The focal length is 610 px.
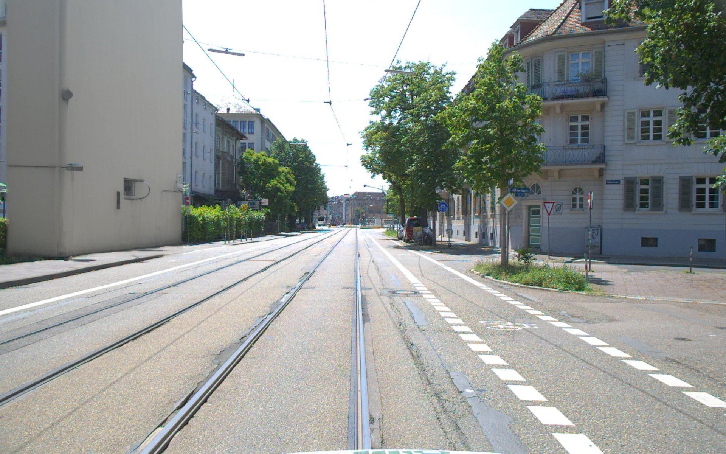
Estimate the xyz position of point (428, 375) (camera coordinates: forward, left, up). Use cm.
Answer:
(634, -62, -150)

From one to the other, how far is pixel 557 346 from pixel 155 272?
14.2 m

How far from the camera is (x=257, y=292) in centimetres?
1336

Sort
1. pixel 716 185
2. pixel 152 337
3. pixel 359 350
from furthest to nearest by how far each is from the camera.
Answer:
pixel 716 185 → pixel 152 337 → pixel 359 350

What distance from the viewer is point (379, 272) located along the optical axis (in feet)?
63.0

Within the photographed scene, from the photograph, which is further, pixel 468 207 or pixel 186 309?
pixel 468 207

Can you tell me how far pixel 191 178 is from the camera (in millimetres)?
61796

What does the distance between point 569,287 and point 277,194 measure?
6344 cm

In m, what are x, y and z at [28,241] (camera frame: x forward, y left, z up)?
(20.63, 11.49, -0.59)

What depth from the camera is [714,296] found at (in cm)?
1439

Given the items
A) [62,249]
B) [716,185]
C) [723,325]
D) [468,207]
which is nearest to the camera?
[723,325]

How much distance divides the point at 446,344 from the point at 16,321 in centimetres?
679

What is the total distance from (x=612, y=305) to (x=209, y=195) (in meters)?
62.4

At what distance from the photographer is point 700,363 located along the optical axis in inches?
291

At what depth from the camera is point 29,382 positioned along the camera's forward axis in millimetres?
5954

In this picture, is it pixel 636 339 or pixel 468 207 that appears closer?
pixel 636 339

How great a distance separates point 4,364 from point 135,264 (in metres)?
17.0

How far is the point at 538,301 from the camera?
42.7 feet

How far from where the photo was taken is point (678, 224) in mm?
30523

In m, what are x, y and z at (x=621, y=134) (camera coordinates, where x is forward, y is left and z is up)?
(31.63, -13.08, 4.39)

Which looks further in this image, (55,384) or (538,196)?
(538,196)

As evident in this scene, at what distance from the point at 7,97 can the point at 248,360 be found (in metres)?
48.6

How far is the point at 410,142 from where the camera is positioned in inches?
1747
